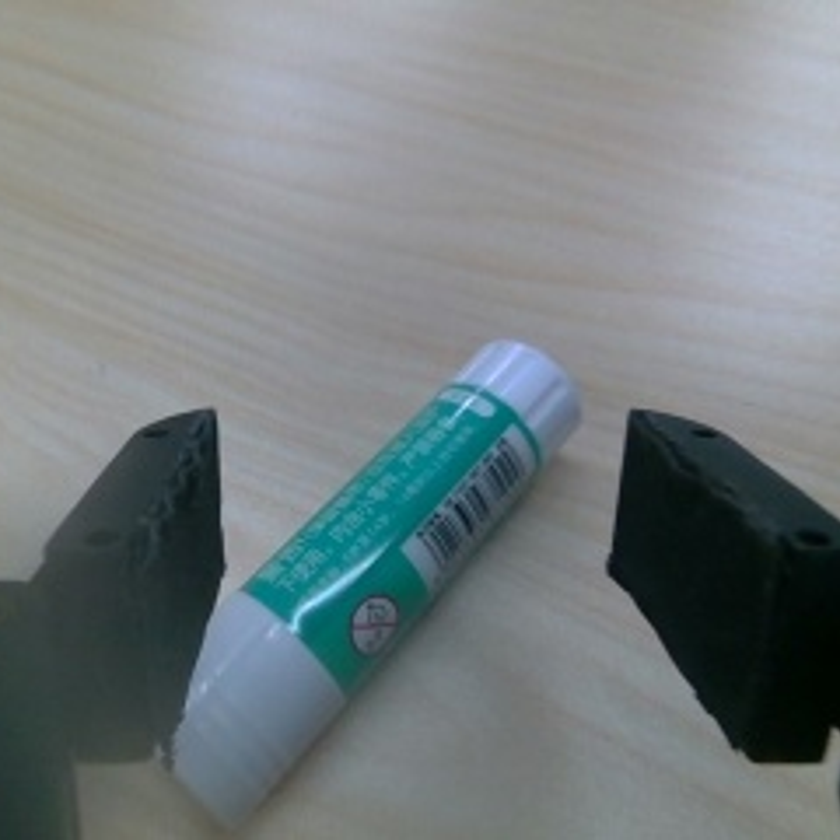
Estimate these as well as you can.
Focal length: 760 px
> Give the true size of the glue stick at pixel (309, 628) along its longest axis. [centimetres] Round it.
Approx. 10 centimeters.
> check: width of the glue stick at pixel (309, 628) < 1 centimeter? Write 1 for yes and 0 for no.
0
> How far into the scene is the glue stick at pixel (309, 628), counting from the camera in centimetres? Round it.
Approx. 12 centimeters.
